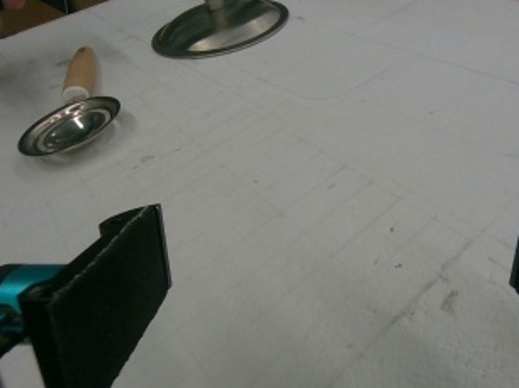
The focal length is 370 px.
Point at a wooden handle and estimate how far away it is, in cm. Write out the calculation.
Position in the image: (78, 83)
Opposite edges: (66, 72), (94, 78)
Span in the image = sqrt((94 - 66)**2 + (78 - 72)**2) = 29 px
Real span ~ 2.4 cm
Distance from the camera = focal length * real span / span in the image = 370 * 2.4 / 29 = 30.6 cm
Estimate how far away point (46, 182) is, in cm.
23.9
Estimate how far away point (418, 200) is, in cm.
18.4
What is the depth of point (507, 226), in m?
0.167
